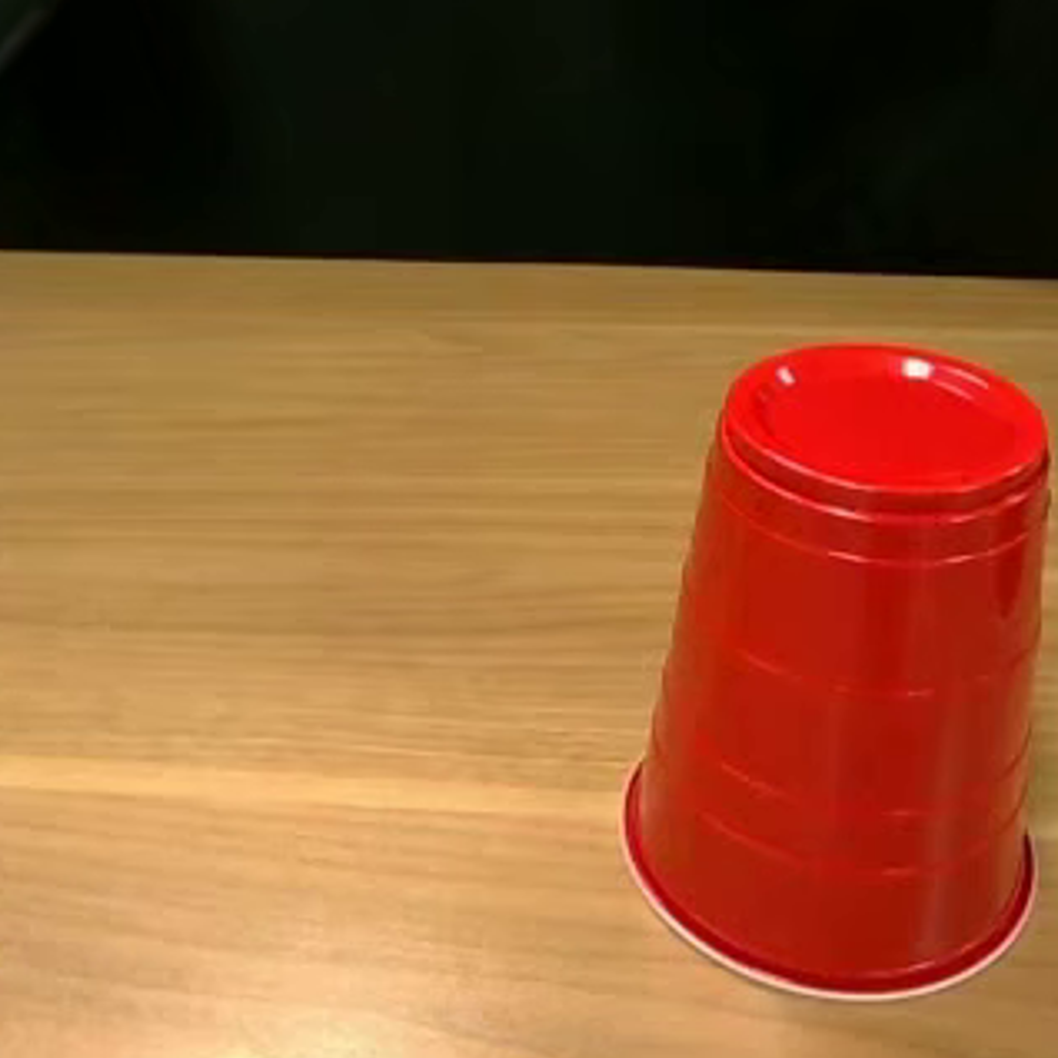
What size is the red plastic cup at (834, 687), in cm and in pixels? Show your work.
True size ≈ 13.4 cm
Opposite edges: (824, 992), (847, 347)
Size in pixels = sqrt((847 - 824)^2 + (992 - 347)^2) = 645 px
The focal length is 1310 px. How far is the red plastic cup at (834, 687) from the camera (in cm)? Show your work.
Distance from the camera = focal length * true size / size in pixels = 1310 * 13.4 / 645 = 27.2 cm
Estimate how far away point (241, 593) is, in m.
0.395
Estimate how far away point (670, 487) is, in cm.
44.6
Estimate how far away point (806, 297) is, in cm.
58.6
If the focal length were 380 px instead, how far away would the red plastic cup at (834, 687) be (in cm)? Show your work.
Distance from the camera = focal length * true size / size in pixels = 380 * 13.4 / 645 = 7.9 cm
